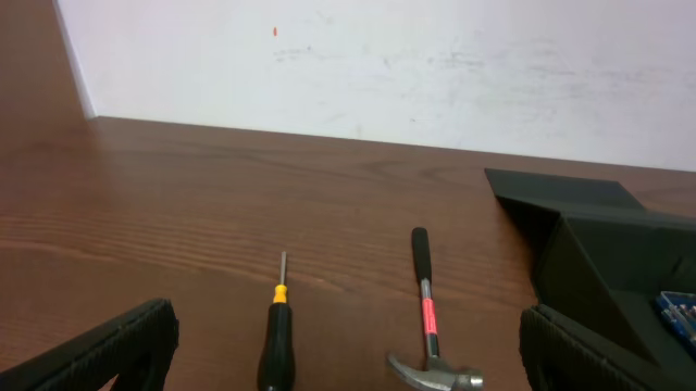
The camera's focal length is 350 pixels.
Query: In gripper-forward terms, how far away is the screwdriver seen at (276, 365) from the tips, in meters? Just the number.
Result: 0.095
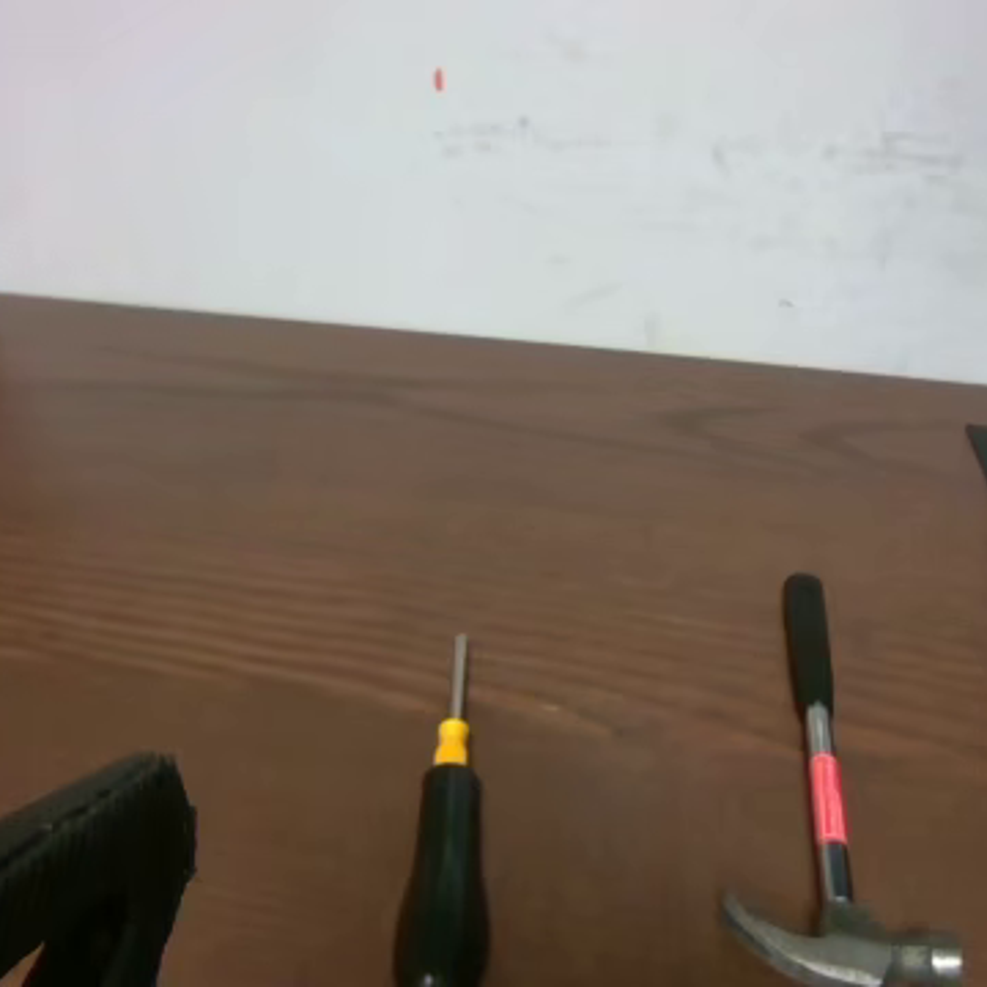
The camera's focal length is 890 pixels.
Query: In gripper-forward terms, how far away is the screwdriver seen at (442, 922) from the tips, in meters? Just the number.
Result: 0.095
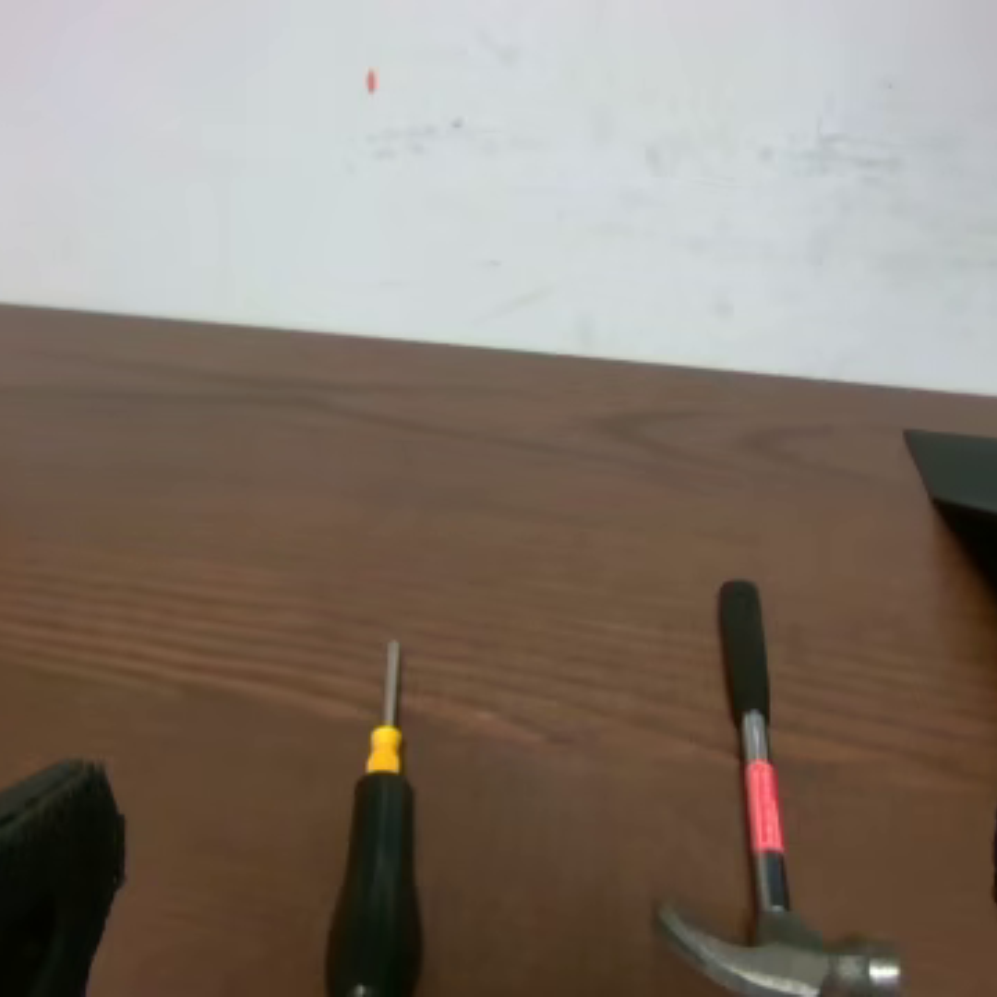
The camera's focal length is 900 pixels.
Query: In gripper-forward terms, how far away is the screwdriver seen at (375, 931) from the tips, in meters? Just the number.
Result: 0.095
